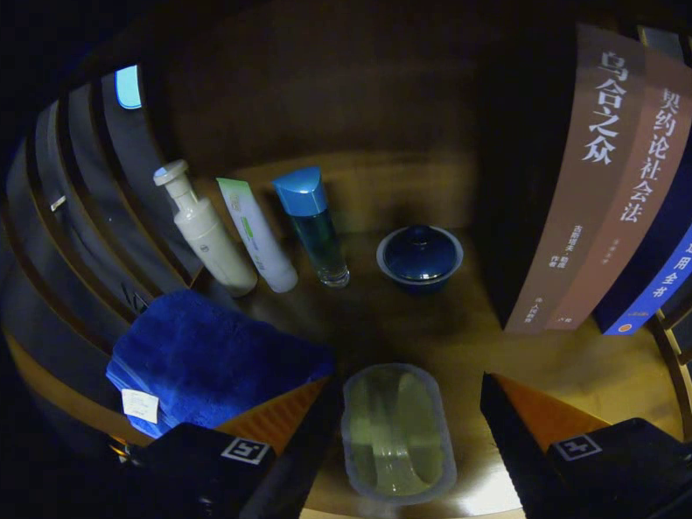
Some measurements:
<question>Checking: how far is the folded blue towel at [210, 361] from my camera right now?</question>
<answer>184 mm</answer>
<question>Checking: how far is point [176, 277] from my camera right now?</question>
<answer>309 mm</answer>
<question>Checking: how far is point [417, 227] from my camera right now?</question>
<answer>240 mm</answer>
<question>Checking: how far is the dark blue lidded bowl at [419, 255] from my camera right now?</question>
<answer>230 mm</answer>
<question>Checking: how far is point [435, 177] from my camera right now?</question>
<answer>279 mm</answer>
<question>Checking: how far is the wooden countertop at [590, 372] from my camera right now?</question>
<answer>153 mm</answer>
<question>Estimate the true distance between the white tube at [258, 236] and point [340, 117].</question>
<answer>151 mm</answer>
